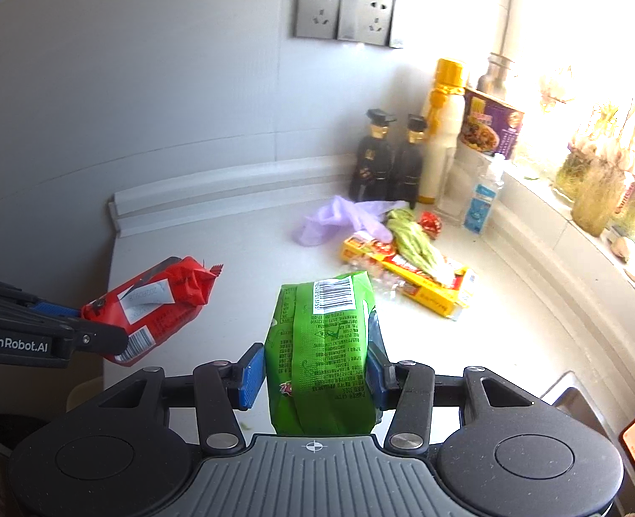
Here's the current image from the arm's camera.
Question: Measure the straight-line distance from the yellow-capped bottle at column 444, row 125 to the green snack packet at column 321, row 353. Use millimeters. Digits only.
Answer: 434

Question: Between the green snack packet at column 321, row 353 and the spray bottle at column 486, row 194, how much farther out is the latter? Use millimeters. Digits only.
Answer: 300

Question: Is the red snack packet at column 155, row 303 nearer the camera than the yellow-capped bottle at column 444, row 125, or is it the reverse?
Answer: red snack packet

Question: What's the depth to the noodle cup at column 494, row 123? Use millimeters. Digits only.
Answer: 428

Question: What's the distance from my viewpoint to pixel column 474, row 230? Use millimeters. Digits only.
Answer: 462

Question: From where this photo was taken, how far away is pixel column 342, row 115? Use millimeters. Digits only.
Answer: 453

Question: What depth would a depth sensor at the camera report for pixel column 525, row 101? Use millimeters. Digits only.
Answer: 403

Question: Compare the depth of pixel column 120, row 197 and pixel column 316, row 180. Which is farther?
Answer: pixel column 316, row 180

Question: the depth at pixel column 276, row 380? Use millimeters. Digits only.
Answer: 118

